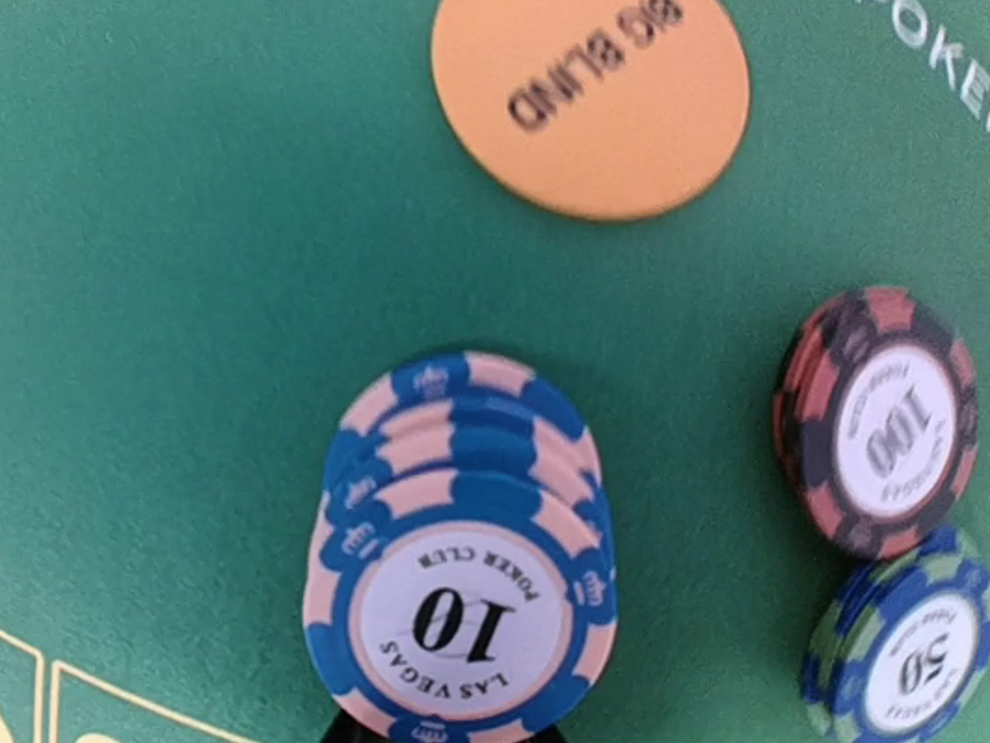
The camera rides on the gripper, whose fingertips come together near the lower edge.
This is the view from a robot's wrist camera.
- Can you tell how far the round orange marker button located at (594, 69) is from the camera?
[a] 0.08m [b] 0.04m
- a
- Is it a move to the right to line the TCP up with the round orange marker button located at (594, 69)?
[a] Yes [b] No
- a
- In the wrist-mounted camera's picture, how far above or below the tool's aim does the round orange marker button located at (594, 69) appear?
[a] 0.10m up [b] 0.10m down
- a
